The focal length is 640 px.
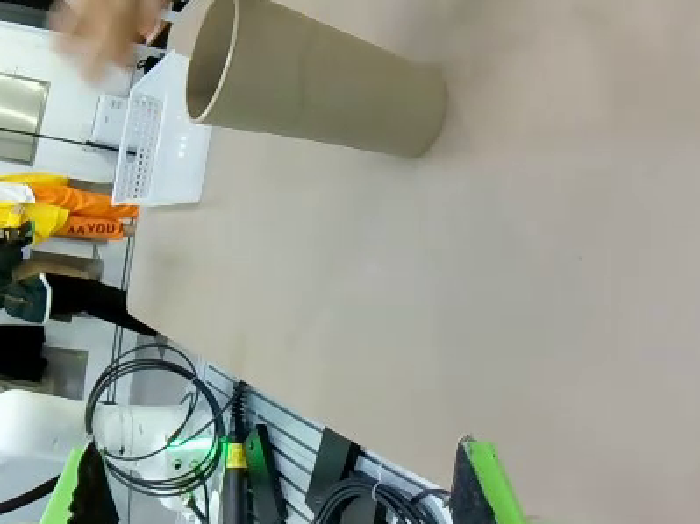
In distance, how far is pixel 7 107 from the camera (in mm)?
3864

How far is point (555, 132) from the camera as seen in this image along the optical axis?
337 millimetres

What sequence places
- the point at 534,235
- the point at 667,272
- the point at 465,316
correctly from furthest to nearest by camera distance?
the point at 465,316
the point at 534,235
the point at 667,272

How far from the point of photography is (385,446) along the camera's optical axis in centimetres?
42.8

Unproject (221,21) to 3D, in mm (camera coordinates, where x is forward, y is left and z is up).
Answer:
(389, 81, 158)

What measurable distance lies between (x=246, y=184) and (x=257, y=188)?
0.033 m

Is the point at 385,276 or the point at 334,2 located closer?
the point at 385,276

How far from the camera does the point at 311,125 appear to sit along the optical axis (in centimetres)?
38.2

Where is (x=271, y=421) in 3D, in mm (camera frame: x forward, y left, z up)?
(885, 110, -229)

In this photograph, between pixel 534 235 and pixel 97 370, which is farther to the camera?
pixel 97 370

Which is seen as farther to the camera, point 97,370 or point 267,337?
point 97,370

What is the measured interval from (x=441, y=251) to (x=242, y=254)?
1.088 ft

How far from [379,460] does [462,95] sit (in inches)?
16.10

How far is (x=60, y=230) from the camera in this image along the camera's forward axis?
11.504 feet

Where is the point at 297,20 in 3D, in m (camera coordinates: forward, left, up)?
(0.355, 0.029, 0.143)

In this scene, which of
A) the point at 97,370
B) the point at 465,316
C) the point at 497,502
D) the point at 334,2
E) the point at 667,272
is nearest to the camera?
the point at 497,502

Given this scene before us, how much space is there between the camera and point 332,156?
21.69 inches

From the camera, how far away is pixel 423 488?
0.592 m

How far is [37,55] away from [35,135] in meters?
0.607

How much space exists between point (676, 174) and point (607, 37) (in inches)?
3.50

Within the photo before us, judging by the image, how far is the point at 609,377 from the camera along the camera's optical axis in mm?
287

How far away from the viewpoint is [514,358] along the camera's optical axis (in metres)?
0.342

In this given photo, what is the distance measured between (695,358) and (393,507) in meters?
0.424
